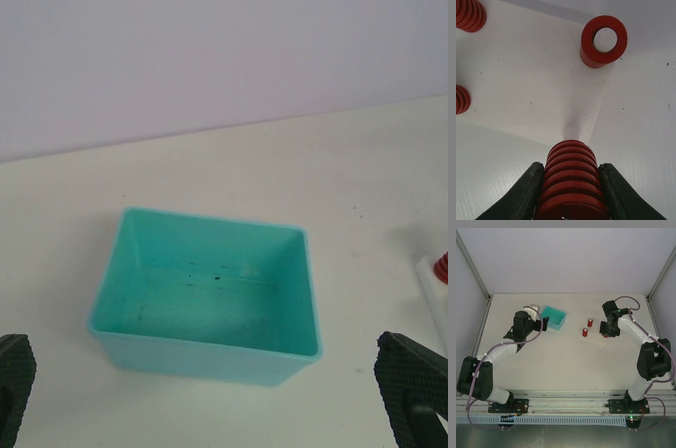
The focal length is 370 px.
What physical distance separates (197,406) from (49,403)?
104 mm

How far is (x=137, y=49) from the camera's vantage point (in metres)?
0.378

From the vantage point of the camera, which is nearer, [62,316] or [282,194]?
[62,316]

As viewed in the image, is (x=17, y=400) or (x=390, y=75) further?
(x=390, y=75)

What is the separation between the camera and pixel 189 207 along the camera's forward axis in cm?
39.0

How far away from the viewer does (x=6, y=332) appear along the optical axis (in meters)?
0.274

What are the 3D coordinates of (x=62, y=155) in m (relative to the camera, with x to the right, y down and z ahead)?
(-0.192, -0.082, 0.422)

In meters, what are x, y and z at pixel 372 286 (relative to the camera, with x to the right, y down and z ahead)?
(0.138, 0.058, 0.351)

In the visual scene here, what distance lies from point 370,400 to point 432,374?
0.782ft

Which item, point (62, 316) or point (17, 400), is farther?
point (62, 316)

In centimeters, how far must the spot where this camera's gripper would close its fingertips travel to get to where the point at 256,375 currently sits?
17.6

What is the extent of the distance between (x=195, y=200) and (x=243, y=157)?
101mm

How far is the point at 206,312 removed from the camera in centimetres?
30.9

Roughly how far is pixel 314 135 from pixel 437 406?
1.550 ft

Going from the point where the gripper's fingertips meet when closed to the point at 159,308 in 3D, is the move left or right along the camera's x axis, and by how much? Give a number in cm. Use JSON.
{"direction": "left", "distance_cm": 4.9}

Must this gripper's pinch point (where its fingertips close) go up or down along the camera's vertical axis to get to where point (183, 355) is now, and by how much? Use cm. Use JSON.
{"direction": "down", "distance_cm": 5.0}

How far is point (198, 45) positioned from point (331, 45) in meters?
0.185

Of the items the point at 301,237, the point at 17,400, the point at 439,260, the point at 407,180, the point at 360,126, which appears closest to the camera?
the point at 17,400

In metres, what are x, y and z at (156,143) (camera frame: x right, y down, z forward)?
(-0.086, -0.102, 0.459)

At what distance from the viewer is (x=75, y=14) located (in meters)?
0.331

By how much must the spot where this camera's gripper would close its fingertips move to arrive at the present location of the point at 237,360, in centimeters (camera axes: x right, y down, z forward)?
(1.4, 5.1, 13.7)

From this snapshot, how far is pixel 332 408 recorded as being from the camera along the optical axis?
10.67 inches

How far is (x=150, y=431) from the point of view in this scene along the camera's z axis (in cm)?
24.3

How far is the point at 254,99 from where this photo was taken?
49.0 centimetres

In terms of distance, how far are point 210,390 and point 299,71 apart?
0.406 meters

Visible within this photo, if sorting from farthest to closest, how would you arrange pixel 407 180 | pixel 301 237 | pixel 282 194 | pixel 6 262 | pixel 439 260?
pixel 407 180, pixel 282 194, pixel 439 260, pixel 6 262, pixel 301 237

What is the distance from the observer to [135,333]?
11.32 inches
